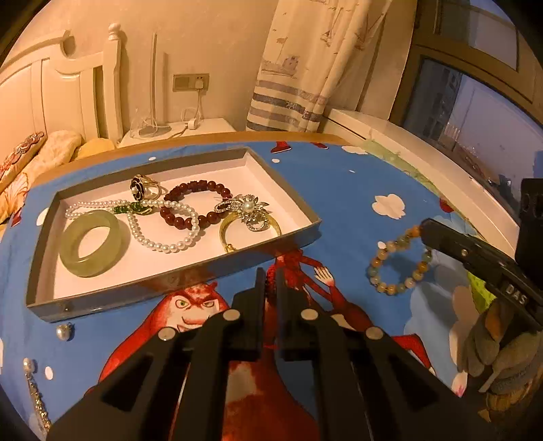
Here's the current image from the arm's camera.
In this image, is the spot at (419, 292) over 300 mm away from the camera? Write 1 for yes and 0 for no.
0

From the spot at (279, 63), how far is the spot at (408, 205)? Tell me briefly.
Just about 672 mm.

Out of the spot at (213, 294) and the spot at (341, 279), which is closer in? Tell me briefly.
Should be the spot at (213, 294).

Range to the spot at (279, 63)? Tell me briefly.
Close to 614 mm.

Camera-wise, the spot at (408, 205) or the spot at (381, 172), which is closer? Answer in a sentence.
It's the spot at (408, 205).

Range to the spot at (316, 171)? Answer in a sentence.
The depth is 339 mm.

